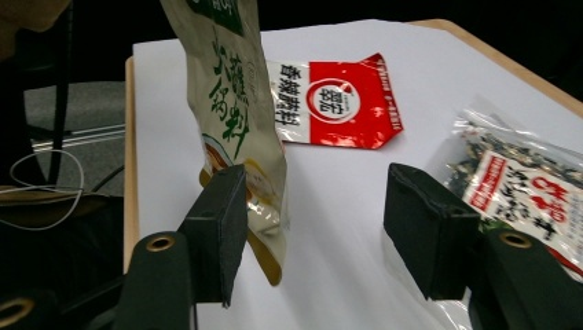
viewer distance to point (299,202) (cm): 26
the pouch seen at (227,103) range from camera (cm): 15
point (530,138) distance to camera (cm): 32
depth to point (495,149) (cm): 30
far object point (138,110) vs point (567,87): point (567,87)
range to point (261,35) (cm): 46
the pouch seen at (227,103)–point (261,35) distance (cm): 35
